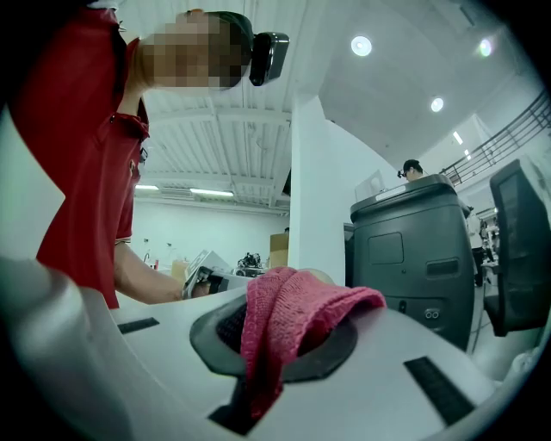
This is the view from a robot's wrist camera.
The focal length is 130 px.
(1) Say the depth of pixel (341,234). Use a full sentence.
Solution: In camera coordinates, pixel (341,234) has a depth of 59.9 centimeters.
(2) Estimate the camera's range to pixel (289,112). Use a full sentence.
Solution: From the viewpoint of this photo, pixel (289,112) is 151.8 centimeters away.
(3) Need depth of pixel (341,239) from the camera. Use a full sentence.
Solution: Looking through the camera, pixel (341,239) is about 59.4 centimeters away.
(4) In three-dimensional space, how far apart are pixel (171,242) and pixel (212,289)? Use a full sentence.
Solution: A string stretched from pixel (171,242) to pixel (212,289) would measure 459.8 centimeters.
(5) Estimate how far pixel (341,239) lies from pixel (289,112) in the physical scene. Use a full sentence.
Solution: As the crow flies, pixel (289,112) to pixel (341,239) is 185.2 centimeters.
(6) What's the z-distance of pixel (354,273) from the camera? Use a full sentence.
Solution: The distance between the lens and pixel (354,273) is 57.0 centimeters.
(7) How far is pixel (299,221) from pixel (354,273)? Use a full sentence.
Solution: Pixel (299,221) and pixel (354,273) are 38.6 centimeters apart.
